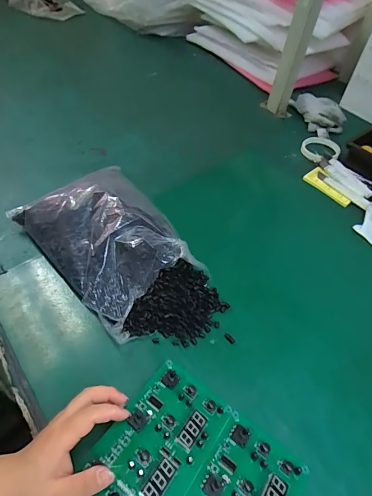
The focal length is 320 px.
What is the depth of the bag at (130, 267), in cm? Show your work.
Edge pixels: (60, 187), (194, 345)
Real size ≈ 31.0 cm
Size in pixels = sqrt((194 - 60)^2 + (345 - 187)^2) = 207 px
Distance = focal length * real size / size in pixels = 320 * 31.0 / 207 = 47.9 cm
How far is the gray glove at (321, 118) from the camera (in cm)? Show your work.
Edge pixels: (298, 95), (328, 138)
Real size ≈ 13.9 cm
Size in pixels = sqrt((328 - 298)^2 + (138 - 95)^2) = 52 px
Distance = focal length * real size / size in pixels = 320 * 13.9 / 52 = 85.5 cm
